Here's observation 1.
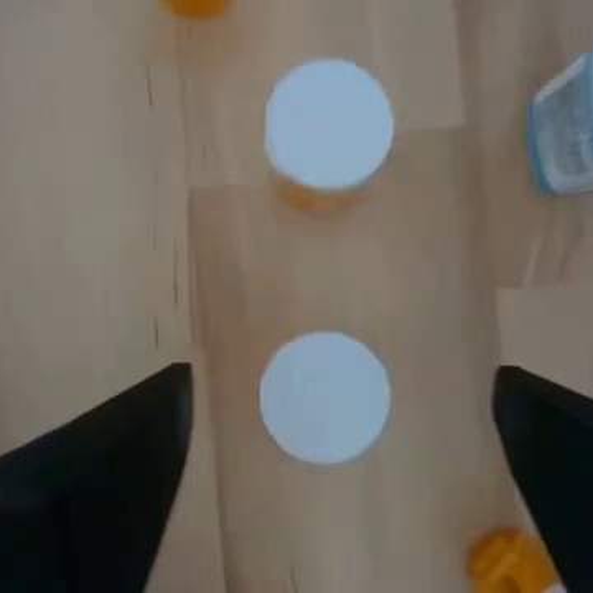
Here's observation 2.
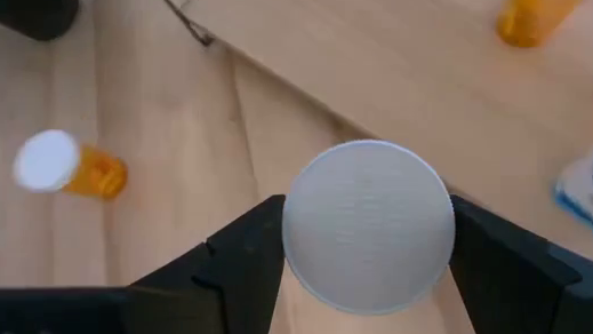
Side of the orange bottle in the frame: left.
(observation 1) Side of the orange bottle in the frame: right.
